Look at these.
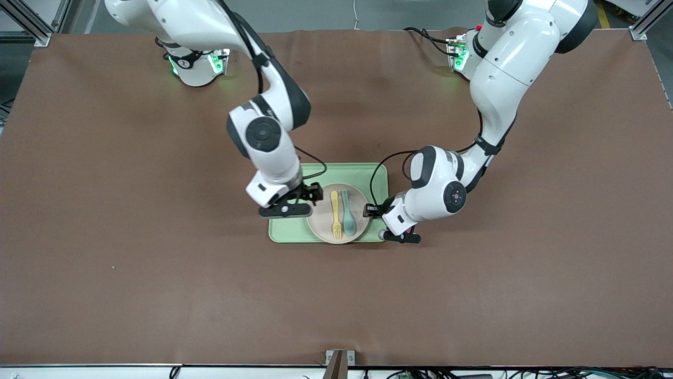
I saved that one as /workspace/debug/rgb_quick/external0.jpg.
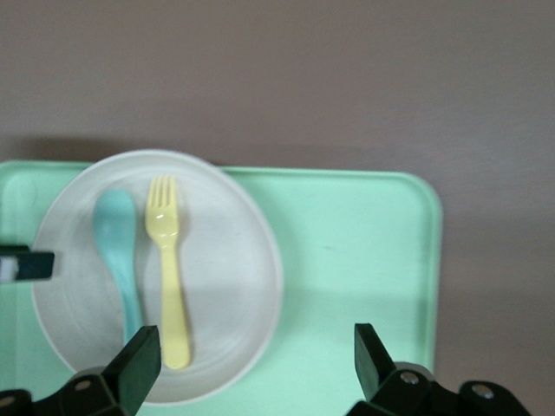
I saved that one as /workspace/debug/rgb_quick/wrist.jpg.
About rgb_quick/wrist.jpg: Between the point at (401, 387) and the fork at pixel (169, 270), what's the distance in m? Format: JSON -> {"estimate_m": 0.22}
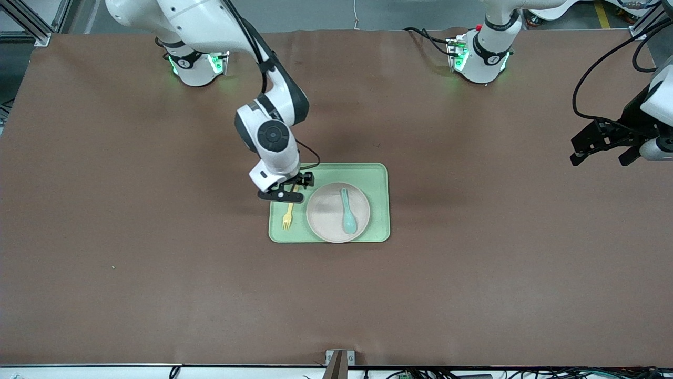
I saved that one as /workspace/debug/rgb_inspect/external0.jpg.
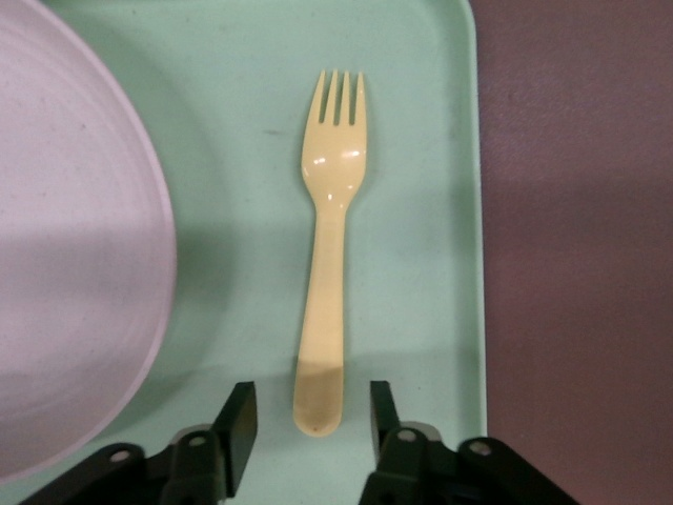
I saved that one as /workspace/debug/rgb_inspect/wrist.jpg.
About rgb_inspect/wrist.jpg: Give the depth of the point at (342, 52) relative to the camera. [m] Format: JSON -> {"estimate_m": 0.16}
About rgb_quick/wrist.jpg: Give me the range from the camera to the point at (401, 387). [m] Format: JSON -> {"estimate_m": 0.10}
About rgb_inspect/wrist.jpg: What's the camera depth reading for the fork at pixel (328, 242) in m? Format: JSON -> {"estimate_m": 0.17}
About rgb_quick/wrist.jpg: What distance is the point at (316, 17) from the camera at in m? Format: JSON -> {"estimate_m": 0.27}
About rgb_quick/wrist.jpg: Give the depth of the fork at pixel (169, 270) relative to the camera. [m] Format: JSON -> {"estimate_m": 0.28}
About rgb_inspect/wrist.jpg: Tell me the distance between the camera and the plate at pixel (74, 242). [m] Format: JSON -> {"estimate_m": 0.17}
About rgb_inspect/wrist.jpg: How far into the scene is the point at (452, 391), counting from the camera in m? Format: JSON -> {"estimate_m": 0.19}
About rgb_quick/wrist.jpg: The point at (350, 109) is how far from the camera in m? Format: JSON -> {"estimate_m": 0.27}
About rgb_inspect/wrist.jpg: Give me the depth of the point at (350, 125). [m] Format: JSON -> {"estimate_m": 0.16}
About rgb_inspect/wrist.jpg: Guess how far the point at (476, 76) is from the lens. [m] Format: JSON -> {"estimate_m": 0.17}
